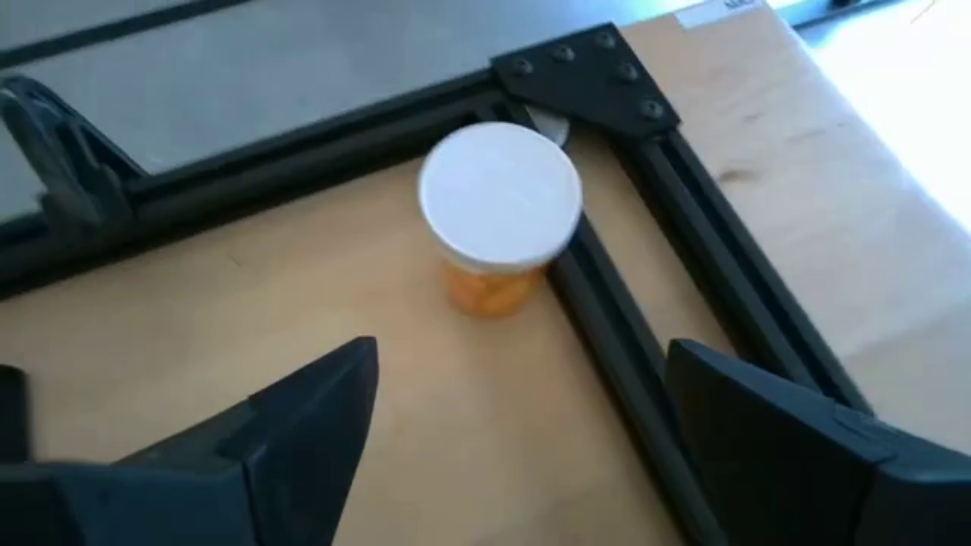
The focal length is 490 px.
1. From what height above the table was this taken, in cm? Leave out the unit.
18.4
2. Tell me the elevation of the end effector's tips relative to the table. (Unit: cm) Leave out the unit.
7.6
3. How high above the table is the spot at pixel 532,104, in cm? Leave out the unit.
2.2
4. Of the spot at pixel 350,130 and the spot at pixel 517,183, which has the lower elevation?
spot at pixel 350,130
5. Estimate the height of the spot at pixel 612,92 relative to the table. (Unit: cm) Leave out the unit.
2.4
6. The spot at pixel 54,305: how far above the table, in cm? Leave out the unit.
0.0
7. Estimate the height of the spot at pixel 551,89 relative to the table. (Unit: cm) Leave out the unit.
2.4
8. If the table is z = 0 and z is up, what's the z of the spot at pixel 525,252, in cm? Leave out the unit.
6.5
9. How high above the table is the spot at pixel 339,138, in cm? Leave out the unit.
1.8
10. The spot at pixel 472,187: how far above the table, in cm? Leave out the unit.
6.6
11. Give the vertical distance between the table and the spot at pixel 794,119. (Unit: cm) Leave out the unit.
0.0
